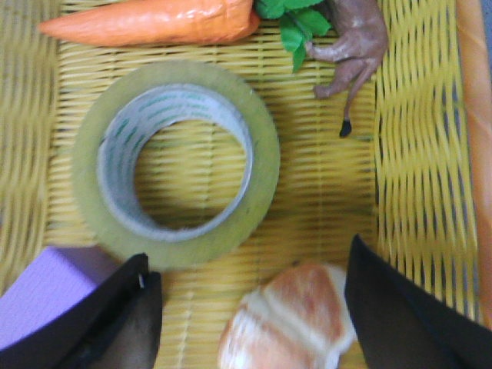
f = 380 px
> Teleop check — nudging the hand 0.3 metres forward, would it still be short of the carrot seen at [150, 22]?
no
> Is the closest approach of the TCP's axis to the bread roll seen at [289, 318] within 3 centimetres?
no
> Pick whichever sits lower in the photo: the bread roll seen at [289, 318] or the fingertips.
the bread roll seen at [289, 318]
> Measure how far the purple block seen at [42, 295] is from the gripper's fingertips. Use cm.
11.3 centimetres
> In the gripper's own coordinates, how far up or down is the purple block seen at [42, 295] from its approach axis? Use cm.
4.1 centimetres down
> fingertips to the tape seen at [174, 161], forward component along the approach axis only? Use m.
0.142 metres
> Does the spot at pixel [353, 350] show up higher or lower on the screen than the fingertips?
lower
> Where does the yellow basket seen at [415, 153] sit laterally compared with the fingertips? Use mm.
95 millimetres right
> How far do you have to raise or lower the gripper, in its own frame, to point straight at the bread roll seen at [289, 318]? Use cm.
5.9 centimetres down
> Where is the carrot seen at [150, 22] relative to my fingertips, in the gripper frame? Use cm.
6.2 centimetres left, 7.7 centimetres up and 15.8 centimetres forward
